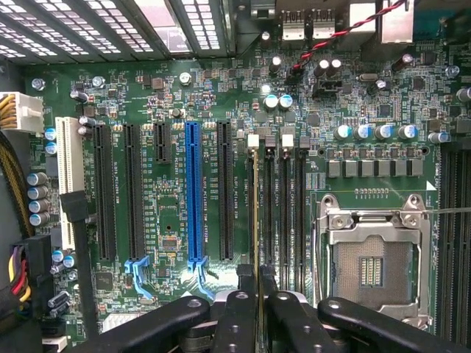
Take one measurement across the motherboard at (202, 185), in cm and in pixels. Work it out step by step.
Actual size ≈ 26.5 cm
Edges: (45, 185), (440, 186)
Size in the image = sqrt((440 - 45)^2 + (186 - 185)^2) = 395 px
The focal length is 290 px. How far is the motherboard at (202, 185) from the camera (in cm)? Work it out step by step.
Distance = focal length * actual size / size in the image = 290 * 26.5 / 395 = 19.5 cm
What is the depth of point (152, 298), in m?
0.200
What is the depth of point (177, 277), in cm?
19.9
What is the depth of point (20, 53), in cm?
17.5
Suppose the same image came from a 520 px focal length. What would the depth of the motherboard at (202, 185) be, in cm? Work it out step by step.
Distance = focal length * actual size / size in the image = 520 * 26.5 / 395 = 34.9 cm
